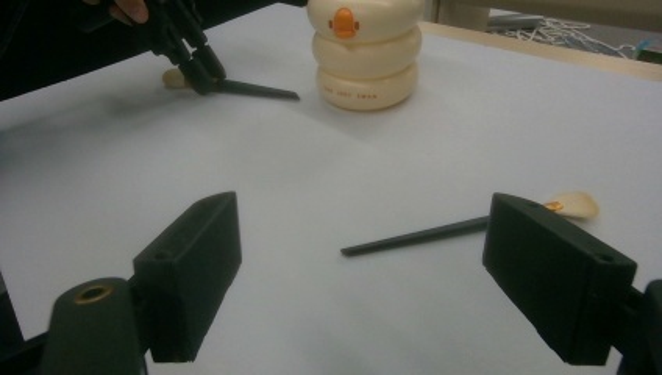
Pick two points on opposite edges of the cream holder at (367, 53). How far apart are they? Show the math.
Actual size: about 9.3 cm
Opposite edges: (314, 55), (417, 55)
Apparent size = 417 - 314 = 103 px
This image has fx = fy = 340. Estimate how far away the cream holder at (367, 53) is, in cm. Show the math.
Distance = focal length * actual size / apparent size = 340 * 9.3 / 103 = 30.7 cm
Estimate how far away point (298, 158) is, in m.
0.284
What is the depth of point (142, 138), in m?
0.325
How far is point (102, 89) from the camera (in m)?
0.410
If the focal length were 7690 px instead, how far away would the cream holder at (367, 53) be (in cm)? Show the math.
Distance = focal length * actual size / apparent size = 7690 * 9.3 / 103 = 694.3 cm
